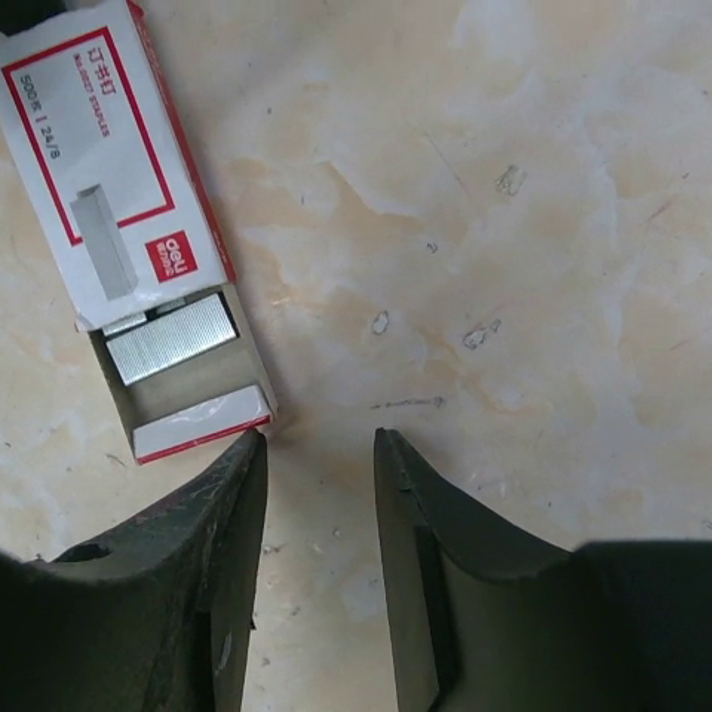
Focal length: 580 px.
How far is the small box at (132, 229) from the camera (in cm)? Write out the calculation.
Physical size ≈ 3.9 cm
Edges: (55, 257), (207, 203)
Size in pixels = √((207 - 55)² + (257 - 203)²) = 161 px
Depth = focal length × physical size / size in pixels = 580 × 3.9 / 161 = 14.0 cm
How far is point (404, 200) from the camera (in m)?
0.144
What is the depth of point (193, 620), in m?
0.068
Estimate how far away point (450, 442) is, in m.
0.151
